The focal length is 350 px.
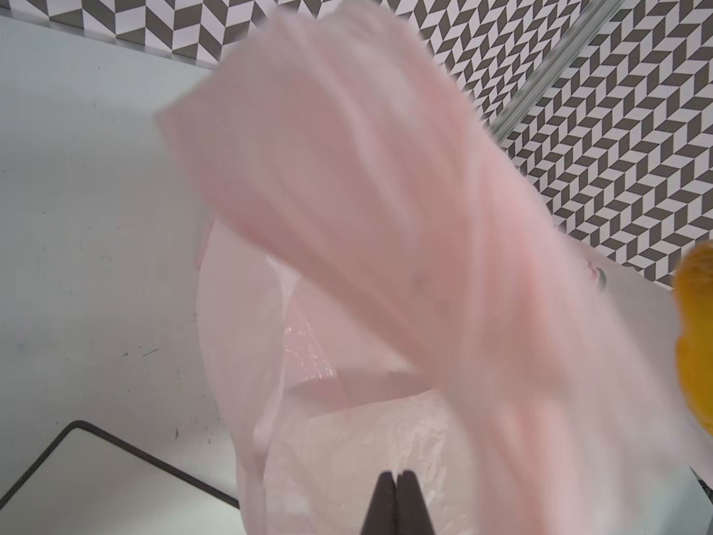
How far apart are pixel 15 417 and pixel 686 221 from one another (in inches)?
30.82

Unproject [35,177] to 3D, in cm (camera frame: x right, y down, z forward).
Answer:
(-22.6, -5.9, 26.9)

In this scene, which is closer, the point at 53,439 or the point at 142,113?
the point at 53,439

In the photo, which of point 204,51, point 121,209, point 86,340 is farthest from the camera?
point 204,51

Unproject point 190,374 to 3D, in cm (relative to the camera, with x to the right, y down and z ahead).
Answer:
(-11.2, 7.0, 24.5)

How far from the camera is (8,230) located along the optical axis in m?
0.243

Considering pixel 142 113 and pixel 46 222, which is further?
pixel 142 113

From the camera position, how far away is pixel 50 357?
217mm

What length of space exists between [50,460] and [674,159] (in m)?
0.781

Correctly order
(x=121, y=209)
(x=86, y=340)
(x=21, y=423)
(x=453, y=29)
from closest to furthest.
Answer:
(x=21, y=423) < (x=86, y=340) < (x=121, y=209) < (x=453, y=29)

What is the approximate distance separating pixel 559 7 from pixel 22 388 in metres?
0.764

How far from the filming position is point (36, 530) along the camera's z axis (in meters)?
0.176

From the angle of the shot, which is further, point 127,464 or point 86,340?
point 86,340

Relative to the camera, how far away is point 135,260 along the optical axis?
0.269m

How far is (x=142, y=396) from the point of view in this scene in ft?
0.742

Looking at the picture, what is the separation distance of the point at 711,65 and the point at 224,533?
0.776m

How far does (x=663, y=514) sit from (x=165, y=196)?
2.159ft

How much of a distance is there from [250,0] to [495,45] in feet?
1.260

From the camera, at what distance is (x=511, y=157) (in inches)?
28.71

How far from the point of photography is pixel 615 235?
0.594 m

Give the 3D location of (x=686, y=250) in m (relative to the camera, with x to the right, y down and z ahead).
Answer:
(0.524, -0.028, 0.519)

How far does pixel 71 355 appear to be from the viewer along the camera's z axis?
22.2 cm

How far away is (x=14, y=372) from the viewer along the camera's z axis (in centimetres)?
20.7
